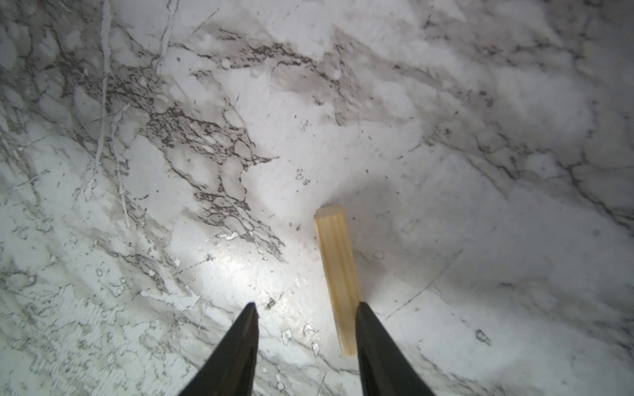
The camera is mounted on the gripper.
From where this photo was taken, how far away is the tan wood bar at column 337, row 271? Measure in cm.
~10.0 cm

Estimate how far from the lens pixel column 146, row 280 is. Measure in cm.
~15.8 cm

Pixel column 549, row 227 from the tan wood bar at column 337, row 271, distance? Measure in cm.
~10.2 cm

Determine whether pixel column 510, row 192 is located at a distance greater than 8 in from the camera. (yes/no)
no

